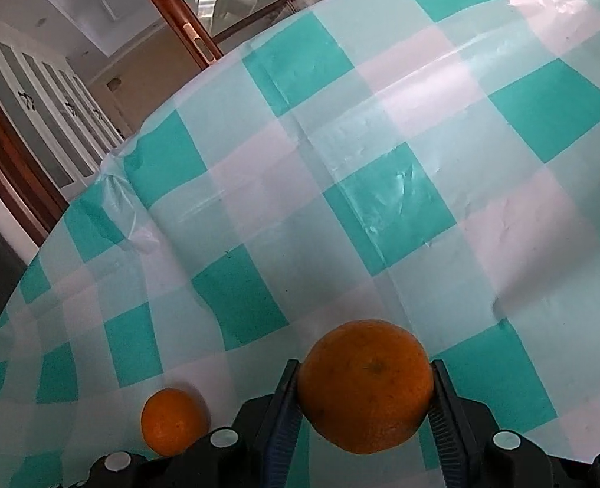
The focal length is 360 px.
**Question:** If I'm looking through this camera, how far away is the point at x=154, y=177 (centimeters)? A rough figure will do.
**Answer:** About 23 cm.

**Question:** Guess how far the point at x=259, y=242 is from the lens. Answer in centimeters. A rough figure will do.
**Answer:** About 22 cm.

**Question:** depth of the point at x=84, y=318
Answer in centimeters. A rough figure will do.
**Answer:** About 28 cm.

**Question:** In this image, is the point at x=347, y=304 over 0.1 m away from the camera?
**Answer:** Yes.

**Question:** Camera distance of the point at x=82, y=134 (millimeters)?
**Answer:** About 2018 mm.

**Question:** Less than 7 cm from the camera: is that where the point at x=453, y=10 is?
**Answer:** No.

